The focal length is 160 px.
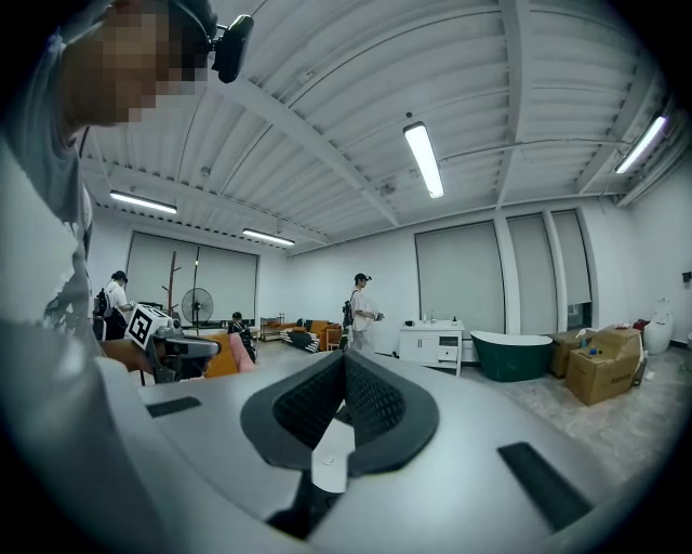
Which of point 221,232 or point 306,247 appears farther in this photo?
point 306,247

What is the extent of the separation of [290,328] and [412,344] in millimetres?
3172

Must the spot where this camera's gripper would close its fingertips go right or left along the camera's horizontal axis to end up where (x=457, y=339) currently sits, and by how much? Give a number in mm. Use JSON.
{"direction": "right", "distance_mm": 1673}

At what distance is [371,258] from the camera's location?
3.644 metres

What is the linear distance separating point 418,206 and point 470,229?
1.080 m

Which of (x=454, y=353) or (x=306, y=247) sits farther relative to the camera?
(x=306, y=247)

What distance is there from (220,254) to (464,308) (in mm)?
5742

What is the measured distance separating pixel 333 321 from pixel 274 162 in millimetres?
3451

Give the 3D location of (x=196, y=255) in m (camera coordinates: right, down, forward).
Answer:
(-3.758, -0.481, 3.253)

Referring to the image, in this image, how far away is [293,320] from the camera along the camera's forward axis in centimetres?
473.3

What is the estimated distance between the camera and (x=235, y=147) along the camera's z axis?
52.99 inches

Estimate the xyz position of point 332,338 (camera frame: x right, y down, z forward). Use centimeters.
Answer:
(-28.6, 133.4, 332.3)

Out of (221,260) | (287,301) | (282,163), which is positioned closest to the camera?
(282,163)

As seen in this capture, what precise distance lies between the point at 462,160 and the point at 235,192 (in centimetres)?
321.4

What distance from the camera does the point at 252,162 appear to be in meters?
1.617

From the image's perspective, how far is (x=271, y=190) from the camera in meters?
2.208

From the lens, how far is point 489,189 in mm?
1954

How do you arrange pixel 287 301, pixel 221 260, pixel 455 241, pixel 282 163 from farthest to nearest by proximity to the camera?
pixel 287 301
pixel 221 260
pixel 455 241
pixel 282 163

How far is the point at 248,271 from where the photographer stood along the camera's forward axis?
4.319m

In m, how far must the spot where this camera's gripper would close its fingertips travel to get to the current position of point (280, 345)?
4.645

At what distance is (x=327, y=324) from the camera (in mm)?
3824

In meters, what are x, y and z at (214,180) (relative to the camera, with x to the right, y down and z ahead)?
(-1.861, -1.345, 1.757)

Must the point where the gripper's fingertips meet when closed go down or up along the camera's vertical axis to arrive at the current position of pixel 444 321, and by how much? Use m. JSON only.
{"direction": "down", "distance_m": 0.775}

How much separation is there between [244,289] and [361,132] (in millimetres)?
4575

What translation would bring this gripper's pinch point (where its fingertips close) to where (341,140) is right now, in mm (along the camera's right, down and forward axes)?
(-45, -1481, 1339)

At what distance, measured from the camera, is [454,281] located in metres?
2.673
